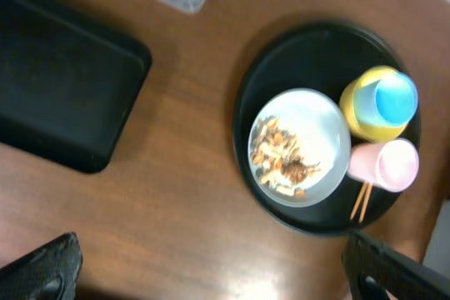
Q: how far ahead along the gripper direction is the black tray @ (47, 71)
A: The black tray @ (47, 71) is 0.297 m ahead.
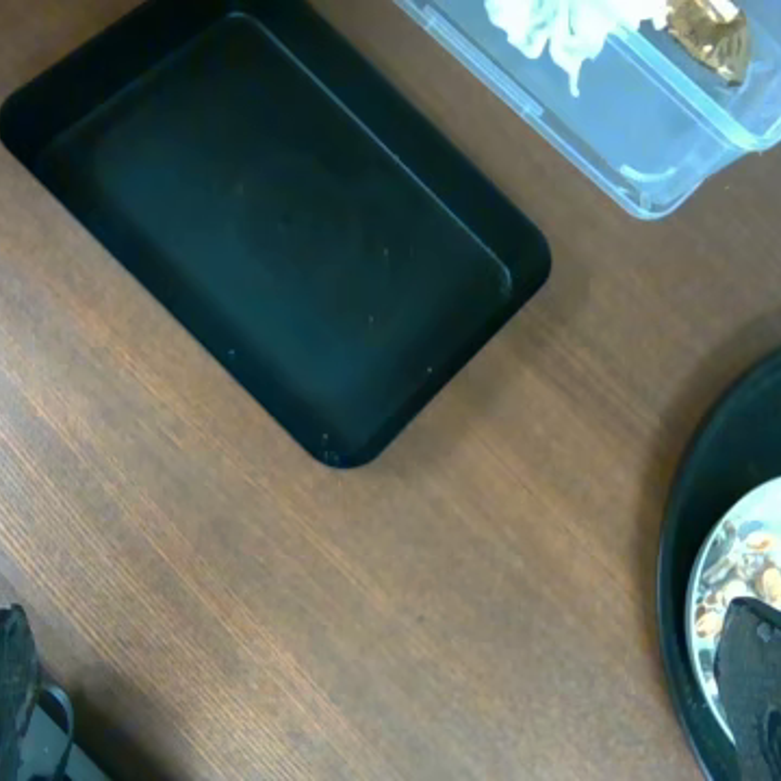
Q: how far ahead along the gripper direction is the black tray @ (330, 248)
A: The black tray @ (330, 248) is 0.350 m ahead.
